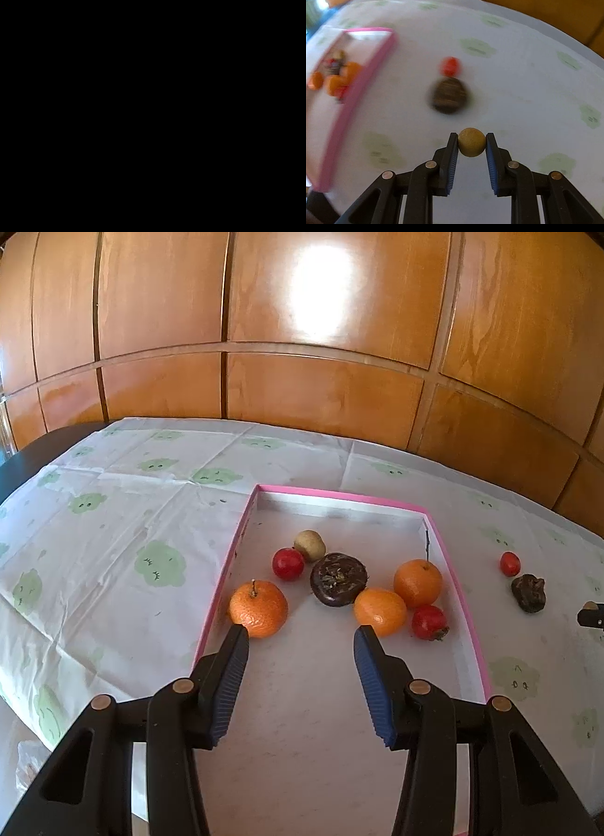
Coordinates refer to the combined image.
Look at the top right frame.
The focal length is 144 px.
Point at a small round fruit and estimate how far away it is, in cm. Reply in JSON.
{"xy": [471, 142], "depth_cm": 10.7}
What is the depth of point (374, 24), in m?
0.26
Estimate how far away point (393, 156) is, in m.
0.15
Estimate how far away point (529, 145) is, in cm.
16.2
